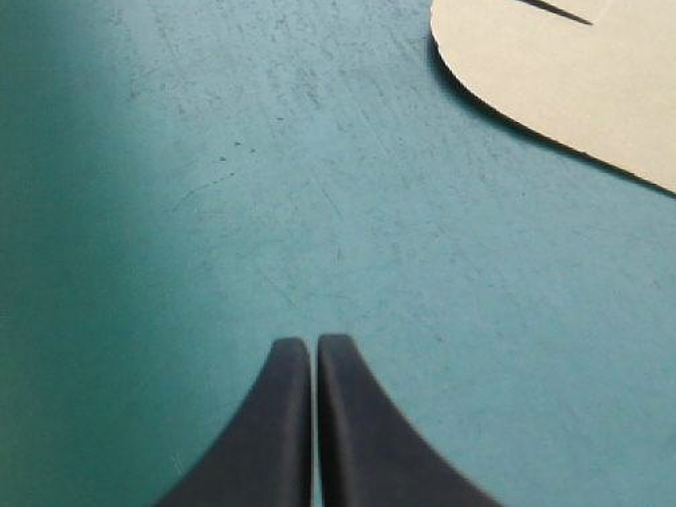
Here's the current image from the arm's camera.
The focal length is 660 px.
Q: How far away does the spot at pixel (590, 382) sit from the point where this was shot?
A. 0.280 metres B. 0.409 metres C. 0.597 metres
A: A.
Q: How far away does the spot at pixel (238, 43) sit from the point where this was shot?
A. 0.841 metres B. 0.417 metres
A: B.
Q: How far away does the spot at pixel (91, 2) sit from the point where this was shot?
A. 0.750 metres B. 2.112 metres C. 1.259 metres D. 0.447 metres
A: D.
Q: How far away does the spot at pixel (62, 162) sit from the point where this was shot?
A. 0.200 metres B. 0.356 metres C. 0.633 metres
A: B.
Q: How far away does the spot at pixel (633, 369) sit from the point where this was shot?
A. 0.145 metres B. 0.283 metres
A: B.
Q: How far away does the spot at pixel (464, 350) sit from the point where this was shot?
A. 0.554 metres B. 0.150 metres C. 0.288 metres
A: C.
